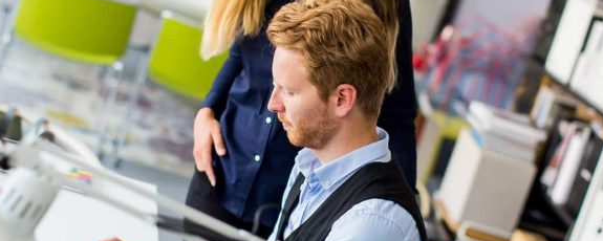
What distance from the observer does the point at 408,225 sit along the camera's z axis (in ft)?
5.91

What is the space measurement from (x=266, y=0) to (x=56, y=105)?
10.5 ft

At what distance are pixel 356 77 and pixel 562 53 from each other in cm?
284

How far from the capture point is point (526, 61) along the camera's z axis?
4.99 m

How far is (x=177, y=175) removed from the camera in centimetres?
506

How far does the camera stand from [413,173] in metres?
2.40

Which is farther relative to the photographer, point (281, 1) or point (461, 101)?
point (461, 101)

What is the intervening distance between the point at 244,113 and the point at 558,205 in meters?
2.16

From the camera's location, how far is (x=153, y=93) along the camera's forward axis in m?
6.30

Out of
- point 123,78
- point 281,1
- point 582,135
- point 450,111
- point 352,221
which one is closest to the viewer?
point 352,221

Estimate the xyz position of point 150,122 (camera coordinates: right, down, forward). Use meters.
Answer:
(-0.77, 0.01, 5.73)

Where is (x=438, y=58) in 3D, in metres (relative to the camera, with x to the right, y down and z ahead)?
(0.70, -0.32, 5.77)

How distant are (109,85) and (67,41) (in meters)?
1.29

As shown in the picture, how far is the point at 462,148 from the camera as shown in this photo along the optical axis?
4795 millimetres

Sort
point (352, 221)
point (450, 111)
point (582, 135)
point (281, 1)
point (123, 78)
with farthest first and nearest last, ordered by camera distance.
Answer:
point (123, 78)
point (450, 111)
point (582, 135)
point (281, 1)
point (352, 221)

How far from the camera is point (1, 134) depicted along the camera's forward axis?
1.37 metres

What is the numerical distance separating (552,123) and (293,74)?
3.00m

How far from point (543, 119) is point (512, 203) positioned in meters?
0.39

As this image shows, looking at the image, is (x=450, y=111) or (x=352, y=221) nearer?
(x=352, y=221)

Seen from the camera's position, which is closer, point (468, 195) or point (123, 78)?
point (468, 195)

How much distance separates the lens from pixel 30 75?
5.87 meters

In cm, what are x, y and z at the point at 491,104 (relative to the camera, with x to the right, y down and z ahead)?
(98, -8, 582)

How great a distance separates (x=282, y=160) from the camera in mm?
2490
